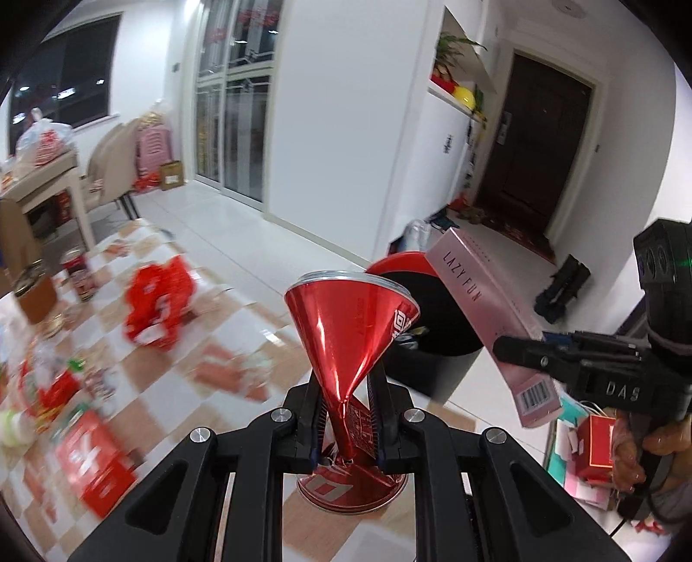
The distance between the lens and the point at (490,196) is 8.6 ft.
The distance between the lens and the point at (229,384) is 0.9 ft.
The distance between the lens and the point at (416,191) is 4.2 ft.
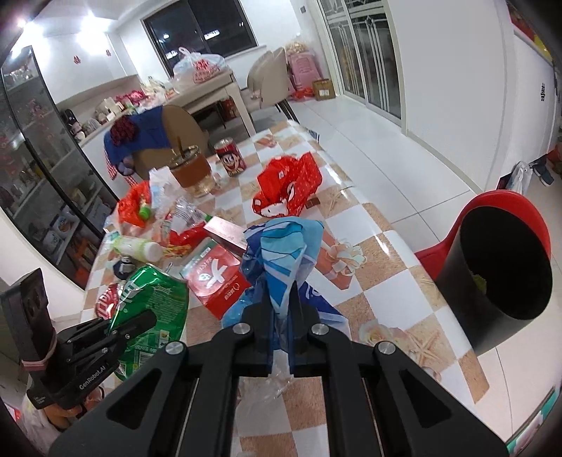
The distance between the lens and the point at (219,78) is 3.6 ft.
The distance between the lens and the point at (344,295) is 0.8 ft.
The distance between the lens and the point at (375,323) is 0.7 ft.
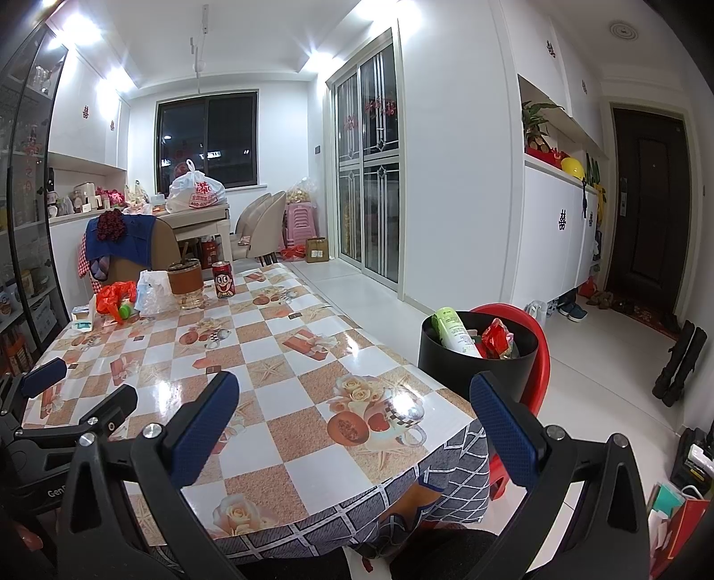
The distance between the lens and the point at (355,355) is 1.3 ft.
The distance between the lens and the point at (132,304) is 1.7 ft.
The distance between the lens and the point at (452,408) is 0.9 ft.
